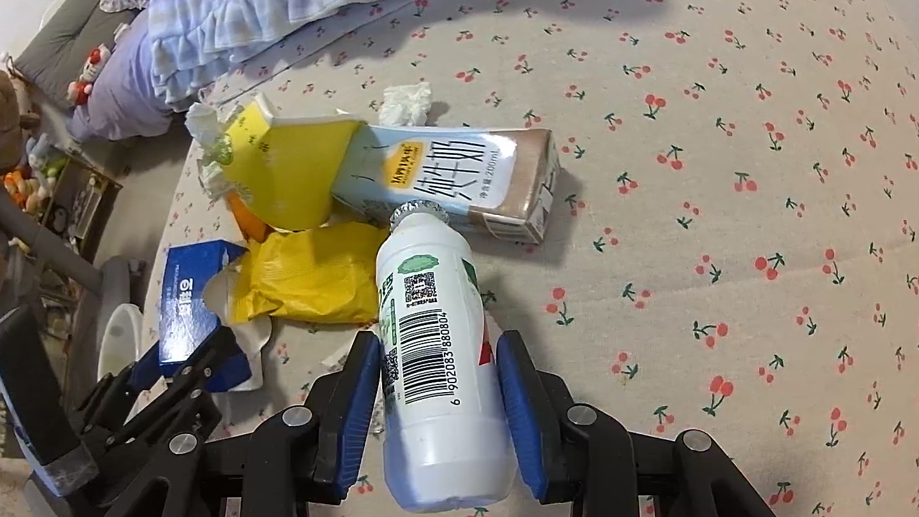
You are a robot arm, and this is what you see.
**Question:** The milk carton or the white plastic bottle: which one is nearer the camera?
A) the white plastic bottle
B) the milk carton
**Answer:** A)

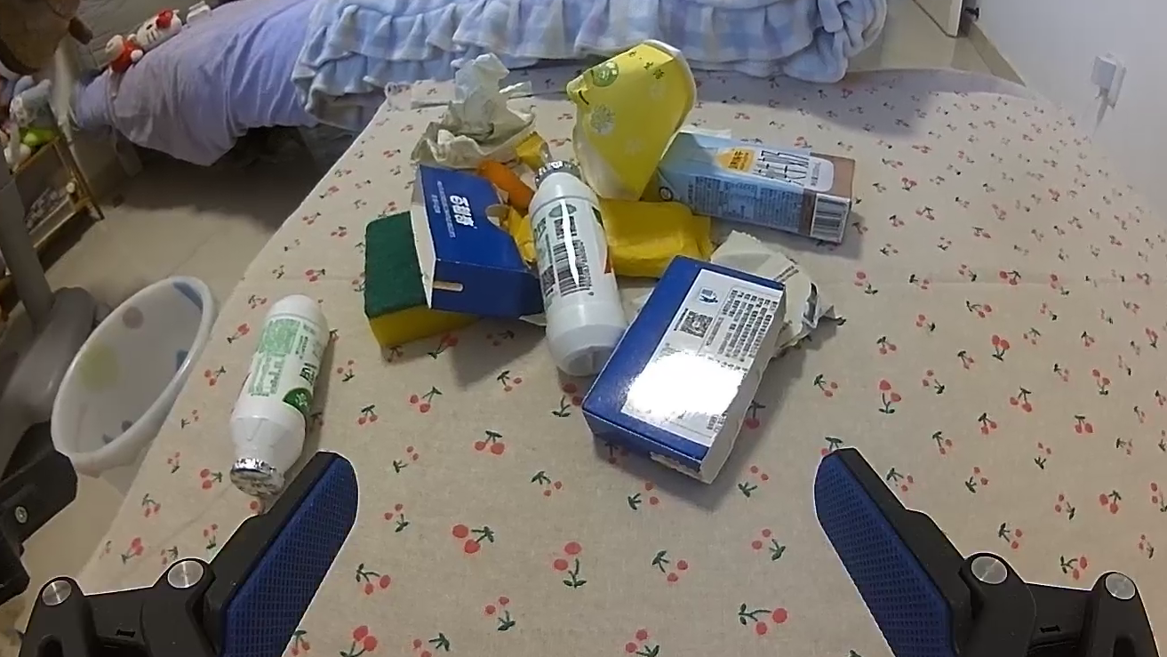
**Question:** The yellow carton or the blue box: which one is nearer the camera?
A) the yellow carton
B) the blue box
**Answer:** B)

